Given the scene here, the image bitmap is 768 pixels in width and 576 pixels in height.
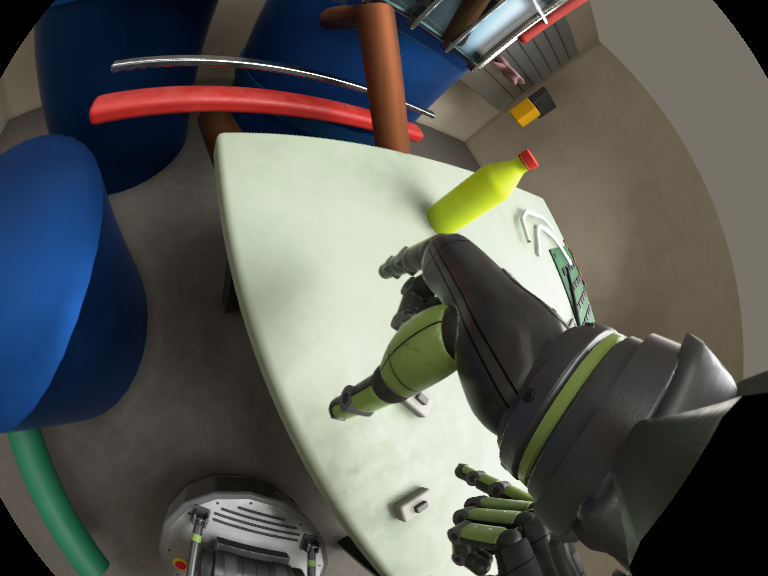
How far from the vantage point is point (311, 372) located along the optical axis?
25.4 cm

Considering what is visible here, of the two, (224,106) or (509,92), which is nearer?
(224,106)

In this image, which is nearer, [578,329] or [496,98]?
[578,329]

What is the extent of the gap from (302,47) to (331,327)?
83.3cm

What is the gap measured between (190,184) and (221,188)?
39.18 inches

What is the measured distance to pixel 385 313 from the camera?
33.8 cm

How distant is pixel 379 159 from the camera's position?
45.9 centimetres

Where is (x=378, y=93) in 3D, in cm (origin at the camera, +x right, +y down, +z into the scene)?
(-1.1, -38.4, 42.2)

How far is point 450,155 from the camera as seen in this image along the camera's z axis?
2.622 meters

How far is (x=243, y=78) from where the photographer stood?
660mm

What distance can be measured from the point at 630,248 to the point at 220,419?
357.2 cm

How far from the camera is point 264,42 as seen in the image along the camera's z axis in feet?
1.779

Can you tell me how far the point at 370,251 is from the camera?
1.184 feet

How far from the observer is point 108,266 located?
0.338 meters

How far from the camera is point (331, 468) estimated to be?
223mm

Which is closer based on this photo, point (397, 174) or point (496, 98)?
point (397, 174)

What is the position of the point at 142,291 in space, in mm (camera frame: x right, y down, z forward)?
(-825, 12, 633)

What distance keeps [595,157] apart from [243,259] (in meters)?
3.351

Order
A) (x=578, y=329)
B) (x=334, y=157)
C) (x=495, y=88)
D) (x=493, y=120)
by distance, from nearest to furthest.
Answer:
(x=578, y=329) → (x=334, y=157) → (x=495, y=88) → (x=493, y=120)

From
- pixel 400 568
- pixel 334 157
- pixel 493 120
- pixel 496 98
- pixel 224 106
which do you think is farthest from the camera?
pixel 493 120

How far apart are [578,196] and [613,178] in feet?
1.637

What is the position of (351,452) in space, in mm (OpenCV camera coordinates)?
(-35, 176, 243)

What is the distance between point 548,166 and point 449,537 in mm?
3402
